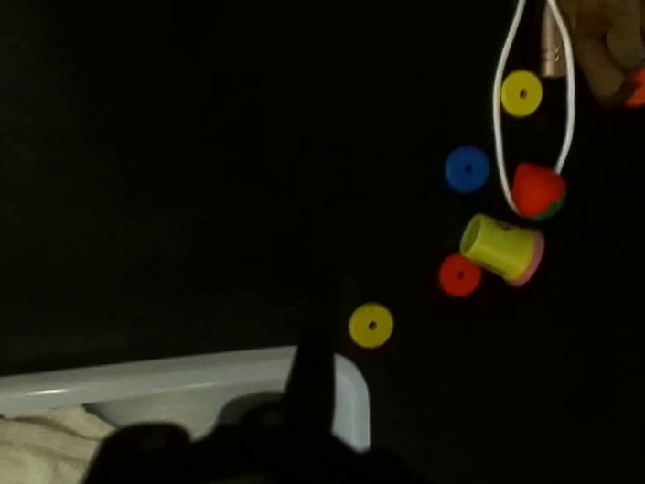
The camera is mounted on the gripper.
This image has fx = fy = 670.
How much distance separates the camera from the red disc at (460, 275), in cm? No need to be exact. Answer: 52 cm
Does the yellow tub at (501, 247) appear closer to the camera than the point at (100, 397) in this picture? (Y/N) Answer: N
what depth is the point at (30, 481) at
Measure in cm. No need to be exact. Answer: 49 cm
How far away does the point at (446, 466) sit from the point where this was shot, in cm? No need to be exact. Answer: 57 cm
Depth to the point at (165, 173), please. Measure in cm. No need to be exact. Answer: 48 cm
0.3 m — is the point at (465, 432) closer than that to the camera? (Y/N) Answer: N
